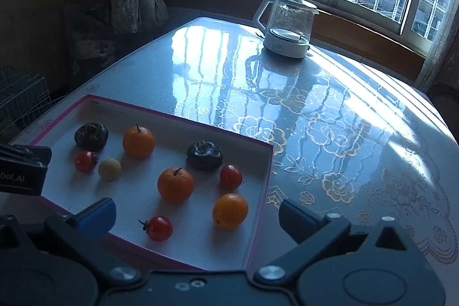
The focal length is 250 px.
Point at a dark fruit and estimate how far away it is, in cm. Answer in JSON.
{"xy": [205, 156], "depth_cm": 30.3}
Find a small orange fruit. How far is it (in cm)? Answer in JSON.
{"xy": [231, 208], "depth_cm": 24.6}
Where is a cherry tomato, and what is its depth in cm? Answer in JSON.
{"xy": [229, 174], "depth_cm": 28.9}
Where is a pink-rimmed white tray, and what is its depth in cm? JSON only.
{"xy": [199, 245], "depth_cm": 24.0}
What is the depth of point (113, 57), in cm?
148.1
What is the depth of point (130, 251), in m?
0.223
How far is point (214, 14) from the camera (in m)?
1.225
